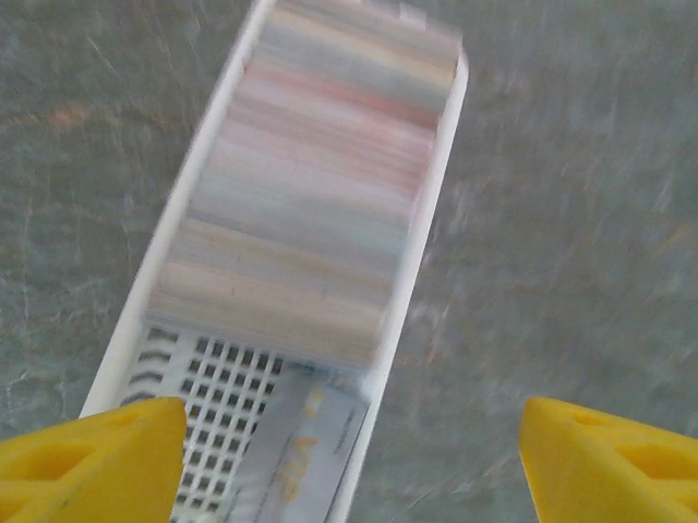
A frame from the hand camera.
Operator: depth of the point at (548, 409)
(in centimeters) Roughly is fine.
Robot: I'd estimate 8 cm.
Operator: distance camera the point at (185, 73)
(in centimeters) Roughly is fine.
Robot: 22 cm, roughly.
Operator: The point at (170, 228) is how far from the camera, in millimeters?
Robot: It's roughly 165 mm from the lens.
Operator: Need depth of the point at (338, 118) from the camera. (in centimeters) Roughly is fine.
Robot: The depth is 18 cm.
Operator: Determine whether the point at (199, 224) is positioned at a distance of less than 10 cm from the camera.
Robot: nope
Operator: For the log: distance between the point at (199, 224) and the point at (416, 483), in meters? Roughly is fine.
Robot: roughly 0.16 m
